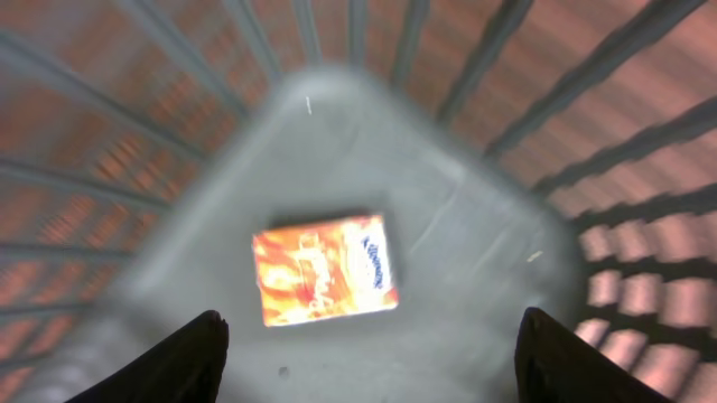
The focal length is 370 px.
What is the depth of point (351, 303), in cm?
21.2
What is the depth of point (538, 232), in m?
0.216
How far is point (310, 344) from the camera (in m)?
0.216
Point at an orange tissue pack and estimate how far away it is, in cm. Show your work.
Position in the image: (325, 278)
Endpoints: (258, 280), (388, 260)
Size in the image = sqrt((388 - 258)^2 + (280 - 260)^2) = 132 px
Actual size ≈ 7.7 cm
Depth = focal length * actual size / size in the image = 370 * 7.7 / 132 = 21.6 cm
